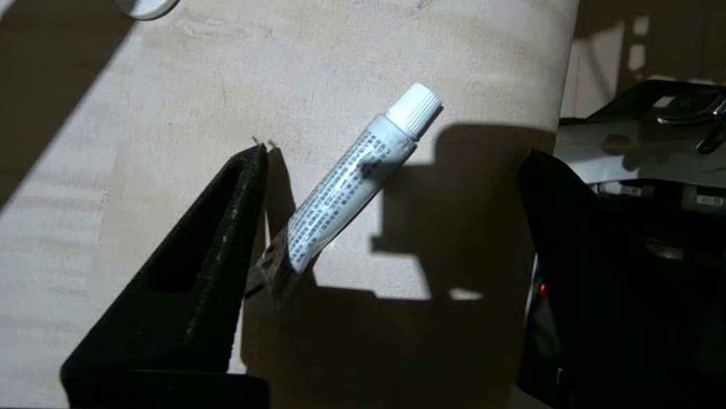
<question>What's the physical length of the small white toothpaste tube at column 356, row 186? (Unit: cm)</question>
<answer>7.3 centimetres.</answer>
<question>Teleop here, how wide is the small white toothpaste tube at column 356, row 186 so I can set the jaws? (Unit: cm)</question>
<answer>1.4 centimetres.</answer>
<question>How far away from the viewer does the small white toothpaste tube at column 356, row 186 sit? (Unit: cm)</question>
<answer>11.6 centimetres.</answer>
<question>Give me the direct distance from the small white toothpaste tube at column 356, row 186 to the light wooden table at column 397, row 13. (Unit: cm)</question>
<answer>5.1 centimetres.</answer>
